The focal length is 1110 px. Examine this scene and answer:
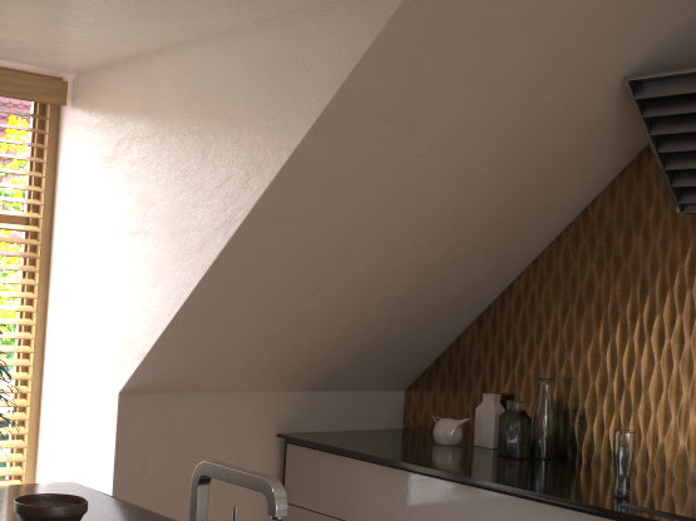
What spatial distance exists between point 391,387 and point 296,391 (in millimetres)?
452

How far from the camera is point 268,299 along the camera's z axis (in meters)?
3.53

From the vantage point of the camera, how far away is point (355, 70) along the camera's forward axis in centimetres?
281

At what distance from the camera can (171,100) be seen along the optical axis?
3513mm

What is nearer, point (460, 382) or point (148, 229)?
point (148, 229)

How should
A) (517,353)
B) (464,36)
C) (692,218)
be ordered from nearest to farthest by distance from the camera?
(464,36), (692,218), (517,353)

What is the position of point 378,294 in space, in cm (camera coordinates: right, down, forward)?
(10, 12, 375)

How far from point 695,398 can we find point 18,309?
235cm

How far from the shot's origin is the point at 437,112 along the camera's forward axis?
307 centimetres

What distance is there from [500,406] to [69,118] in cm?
189

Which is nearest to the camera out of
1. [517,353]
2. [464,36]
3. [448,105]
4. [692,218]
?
[464,36]

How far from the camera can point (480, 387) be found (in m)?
4.11

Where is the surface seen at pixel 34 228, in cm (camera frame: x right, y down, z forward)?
(-114, -12, 406)

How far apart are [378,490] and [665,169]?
137cm

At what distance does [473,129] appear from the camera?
3.19m

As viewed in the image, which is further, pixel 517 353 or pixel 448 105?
pixel 517 353

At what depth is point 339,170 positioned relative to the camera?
3.12m

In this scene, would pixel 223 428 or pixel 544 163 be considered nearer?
pixel 544 163

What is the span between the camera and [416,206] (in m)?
3.41

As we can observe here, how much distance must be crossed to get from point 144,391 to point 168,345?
27cm

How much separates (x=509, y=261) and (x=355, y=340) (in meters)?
0.61

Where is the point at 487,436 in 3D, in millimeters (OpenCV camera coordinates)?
(498, 630, 3958)

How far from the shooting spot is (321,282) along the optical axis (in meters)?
3.56
